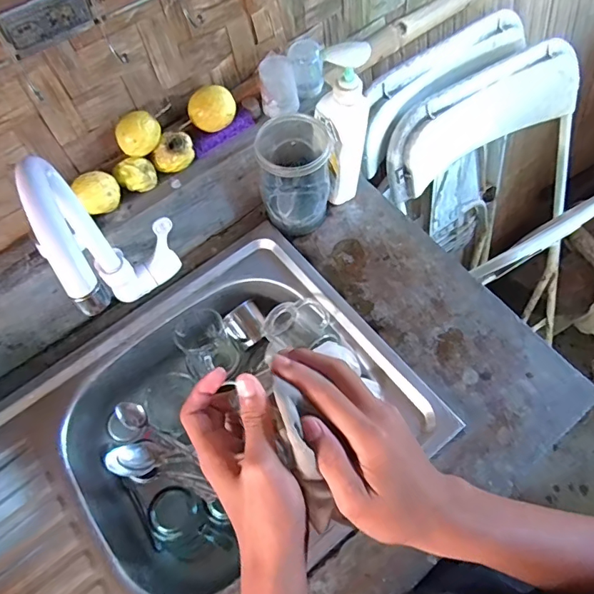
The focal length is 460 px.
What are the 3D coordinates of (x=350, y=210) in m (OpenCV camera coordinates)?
(0.084, -0.136, 0.730)

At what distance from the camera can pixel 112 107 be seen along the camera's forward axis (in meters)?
0.58

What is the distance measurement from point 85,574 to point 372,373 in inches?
16.10

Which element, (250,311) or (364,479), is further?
(250,311)

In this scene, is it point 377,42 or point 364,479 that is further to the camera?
point 377,42

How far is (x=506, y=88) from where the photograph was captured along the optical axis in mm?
869

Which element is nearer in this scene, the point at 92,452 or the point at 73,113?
the point at 73,113

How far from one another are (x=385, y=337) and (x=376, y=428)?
320 millimetres

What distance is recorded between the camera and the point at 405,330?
2.074 ft

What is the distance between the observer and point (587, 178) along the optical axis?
5.054 feet

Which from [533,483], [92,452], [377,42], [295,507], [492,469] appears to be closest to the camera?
[295,507]

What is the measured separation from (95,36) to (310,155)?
0.30 m

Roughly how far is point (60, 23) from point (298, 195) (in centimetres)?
36.6

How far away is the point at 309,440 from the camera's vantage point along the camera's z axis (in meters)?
0.31

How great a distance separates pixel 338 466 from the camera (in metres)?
0.31

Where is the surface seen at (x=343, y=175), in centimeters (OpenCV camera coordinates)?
(6.7, -17.7, 67.7)

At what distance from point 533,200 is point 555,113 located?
0.50 meters

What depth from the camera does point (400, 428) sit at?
341 millimetres

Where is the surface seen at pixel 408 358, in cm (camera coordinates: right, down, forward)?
(14.7, 8.1, 61.3)

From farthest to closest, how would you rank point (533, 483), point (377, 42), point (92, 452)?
point (533, 483) > point (377, 42) > point (92, 452)

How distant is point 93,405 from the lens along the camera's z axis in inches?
25.99

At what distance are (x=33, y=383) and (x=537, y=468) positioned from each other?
1.34 metres

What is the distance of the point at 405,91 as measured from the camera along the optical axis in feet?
2.52
